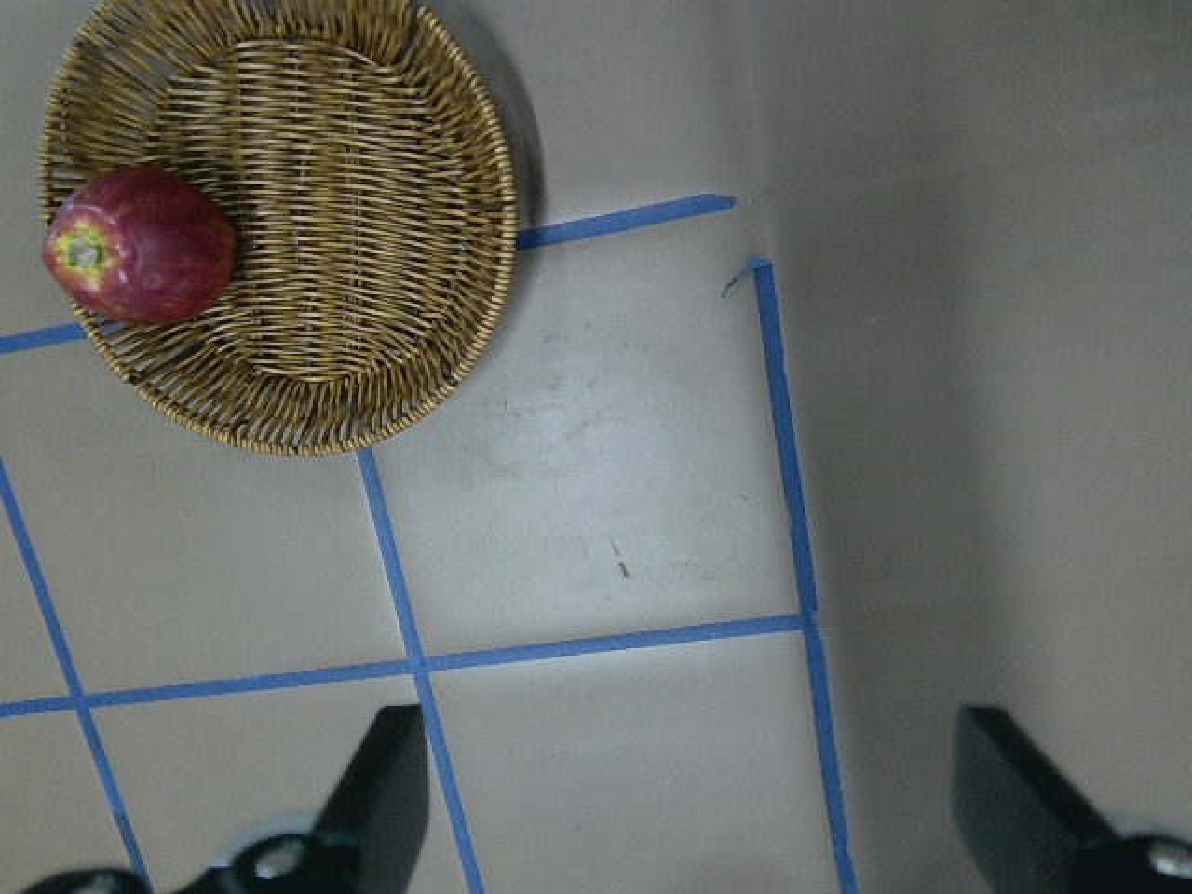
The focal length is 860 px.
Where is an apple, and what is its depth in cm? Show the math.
Location: (138, 246)
Edge pixels: (108, 317), (178, 177)
Size in pixels = sqrt((178 - 108)^2 + (317 - 177)^2) = 157 px
Physical size: about 8.0 cm
Distance = focal length * physical size / size in pixels = 860 * 8.0 / 157 = 43.8 cm
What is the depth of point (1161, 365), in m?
0.435
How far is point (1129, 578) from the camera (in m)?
0.463
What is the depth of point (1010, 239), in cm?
43.3
